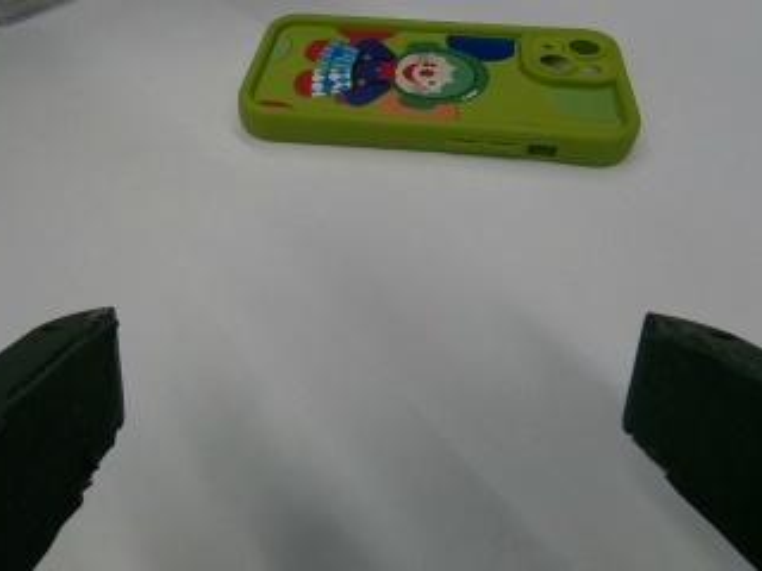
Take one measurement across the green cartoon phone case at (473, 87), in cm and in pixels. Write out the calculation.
True span ~ 14.8 cm
Endpoints: (250, 70), (632, 100)
Span in pixels = sqrt((632 - 250)**2 + (100 - 70)**2) = 383 px
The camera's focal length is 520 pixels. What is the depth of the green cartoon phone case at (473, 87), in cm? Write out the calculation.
Depth = focal length * true span / span in pixels = 520 * 14.8 / 383 = 20.1 cm
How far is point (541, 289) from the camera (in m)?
0.159
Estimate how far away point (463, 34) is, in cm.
22.6
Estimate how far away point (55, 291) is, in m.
0.170
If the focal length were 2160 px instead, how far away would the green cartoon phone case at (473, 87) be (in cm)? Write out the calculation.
Depth = focal length * true span / span in pixels = 2160 * 14.8 / 383 = 83.5 cm
